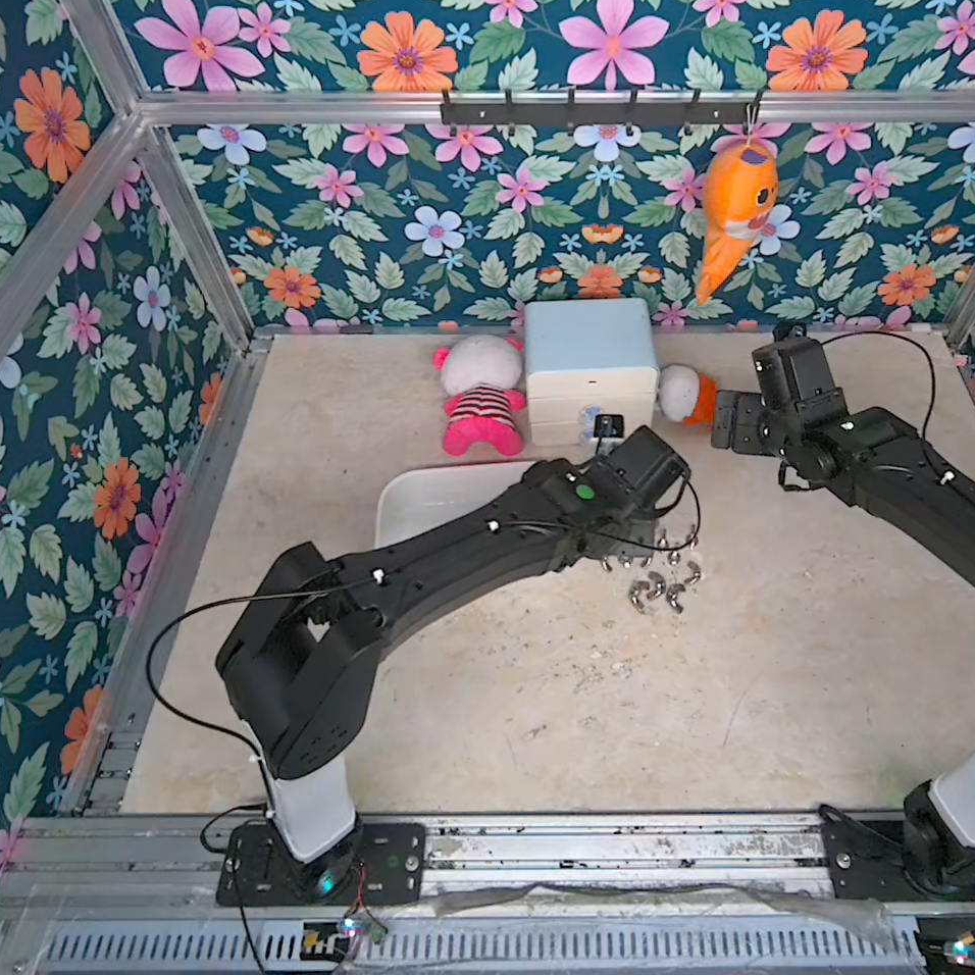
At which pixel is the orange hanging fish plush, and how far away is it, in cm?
(742, 171), 93.5 cm
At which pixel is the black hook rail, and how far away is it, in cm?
(695, 114), 93.4 cm
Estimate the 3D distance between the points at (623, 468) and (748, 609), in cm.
37.8
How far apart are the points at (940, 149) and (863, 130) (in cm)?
11.8
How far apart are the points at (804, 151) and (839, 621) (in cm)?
62.2
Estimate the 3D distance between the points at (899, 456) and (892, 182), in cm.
60.9
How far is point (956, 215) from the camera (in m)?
1.10
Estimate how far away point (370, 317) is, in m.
1.25
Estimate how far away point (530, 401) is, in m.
1.00
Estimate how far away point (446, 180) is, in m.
1.05
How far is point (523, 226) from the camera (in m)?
1.12
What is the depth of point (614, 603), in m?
0.94
